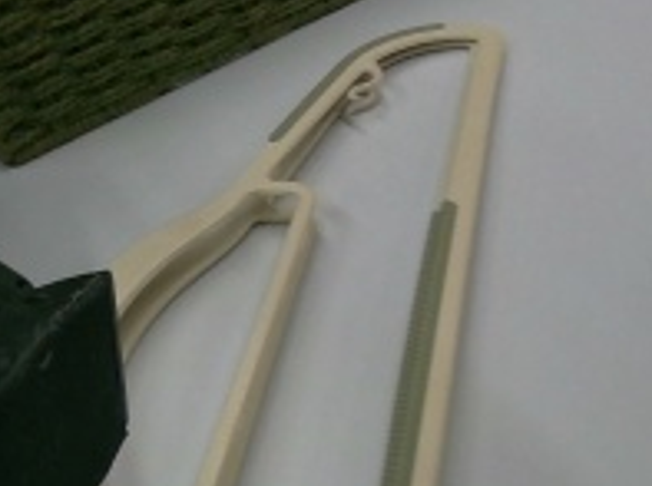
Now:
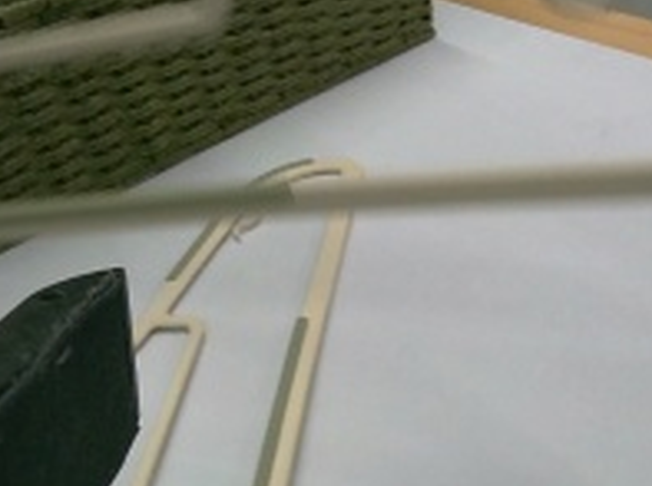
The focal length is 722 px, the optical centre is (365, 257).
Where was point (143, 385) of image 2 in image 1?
[248, 286]
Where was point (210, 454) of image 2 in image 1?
[335, 370]
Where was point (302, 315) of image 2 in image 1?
[446, 201]
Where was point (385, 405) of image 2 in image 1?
[557, 316]
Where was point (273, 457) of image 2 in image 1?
[418, 377]
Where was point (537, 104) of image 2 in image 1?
out of view
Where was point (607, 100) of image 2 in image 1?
out of view
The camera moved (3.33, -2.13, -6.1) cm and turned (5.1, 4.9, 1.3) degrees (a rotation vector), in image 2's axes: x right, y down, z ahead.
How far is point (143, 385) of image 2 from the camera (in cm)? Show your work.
Same point in image 1: (248, 286)
Lens distortion: small
With the camera's turn undone = (248, 286) rotated by (-5.1, -4.9, -1.3) degrees = (184, 355)
Disparity in x = 184 - 143 = 41 px
Pixels from centre = 184 - 365 = -181 px
Depth = (focal length * move right - pixels from centre * move ahead) / disparity = (722 * 3.33 - (-181) * (-6.1)) / 41 = (2404.26 - 1104.1) / 41 = 1300.16 / 41 = 31.7 cm
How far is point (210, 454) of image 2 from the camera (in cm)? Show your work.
Same point in image 1: (335, 370)
Lens distortion: small
With the camera's turn undone = (335, 370) rotated by (-5.1, -4.9, -1.3) degrees = (275, 439)
Disparity in x = 275 - 210 = 65 px
Pixels from centre = 275 - 365 = -90 px
Depth = (focal length * move right - pixels from centre * move ahead) / disparity = (722 * 3.33 - (-90) * (-6.1)) / 65 = (2404.26 - 549) / 65 = 1855.26 / 65 = 28.5 cm
